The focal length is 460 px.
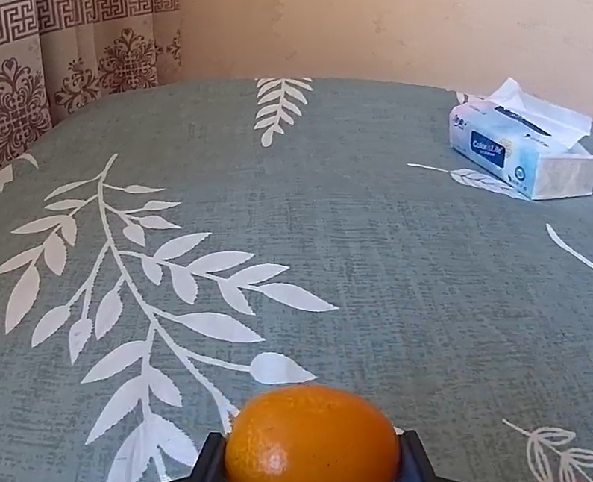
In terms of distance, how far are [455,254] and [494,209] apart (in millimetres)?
78

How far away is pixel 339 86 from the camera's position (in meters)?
0.520

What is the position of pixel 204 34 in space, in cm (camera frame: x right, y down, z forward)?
(-22.5, -51.9, 104.6)

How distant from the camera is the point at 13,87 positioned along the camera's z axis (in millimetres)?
445

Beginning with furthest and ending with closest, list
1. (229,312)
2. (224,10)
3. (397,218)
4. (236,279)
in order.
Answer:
(224,10) > (397,218) > (236,279) > (229,312)

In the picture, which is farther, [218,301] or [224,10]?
[224,10]

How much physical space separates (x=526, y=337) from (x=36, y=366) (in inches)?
9.77

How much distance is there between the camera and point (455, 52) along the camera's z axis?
3.465 feet

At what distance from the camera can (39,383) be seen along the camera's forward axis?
0.181 metres

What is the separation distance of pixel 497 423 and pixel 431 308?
0.077m

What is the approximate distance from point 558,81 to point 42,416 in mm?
1328

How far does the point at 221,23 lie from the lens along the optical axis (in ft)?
3.392

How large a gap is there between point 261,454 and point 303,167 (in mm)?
297

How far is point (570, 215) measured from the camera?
33.0 centimetres

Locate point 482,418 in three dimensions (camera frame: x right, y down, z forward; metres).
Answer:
(0.080, 0.073, 0.173)

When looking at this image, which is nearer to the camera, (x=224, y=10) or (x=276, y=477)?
(x=276, y=477)

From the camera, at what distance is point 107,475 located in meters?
0.145

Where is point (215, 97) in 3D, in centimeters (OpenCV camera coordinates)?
(-9.2, -16.7, 50.7)

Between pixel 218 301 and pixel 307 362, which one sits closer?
pixel 307 362

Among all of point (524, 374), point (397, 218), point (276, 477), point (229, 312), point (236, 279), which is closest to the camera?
point (276, 477)

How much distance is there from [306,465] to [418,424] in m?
0.096

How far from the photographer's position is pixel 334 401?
0.104 m

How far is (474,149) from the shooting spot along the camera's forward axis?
40.5 centimetres
